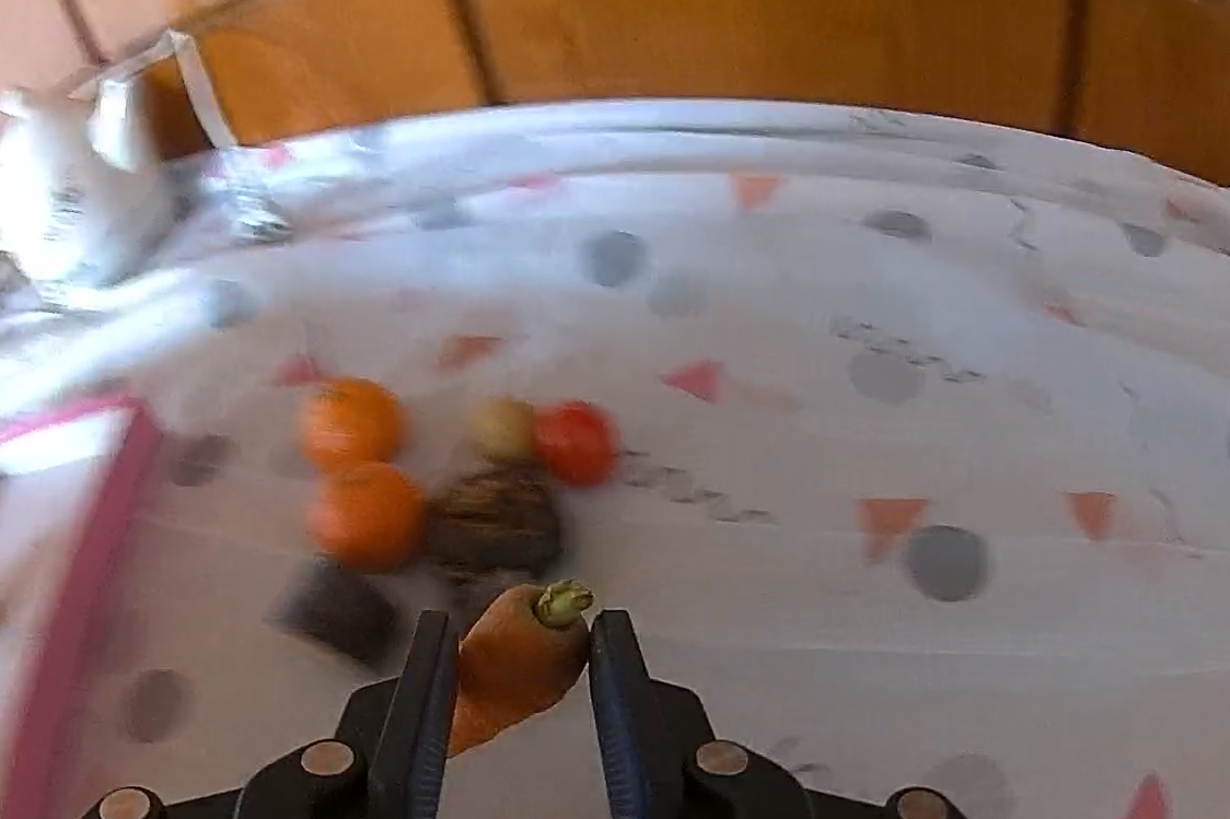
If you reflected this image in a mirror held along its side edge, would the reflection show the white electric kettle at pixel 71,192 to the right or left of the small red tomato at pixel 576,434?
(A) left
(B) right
(B) right
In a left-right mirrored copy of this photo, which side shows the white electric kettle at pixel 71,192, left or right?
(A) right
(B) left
(A) right
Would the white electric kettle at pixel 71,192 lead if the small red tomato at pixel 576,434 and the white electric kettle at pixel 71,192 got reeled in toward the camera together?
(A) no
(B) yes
(A) no
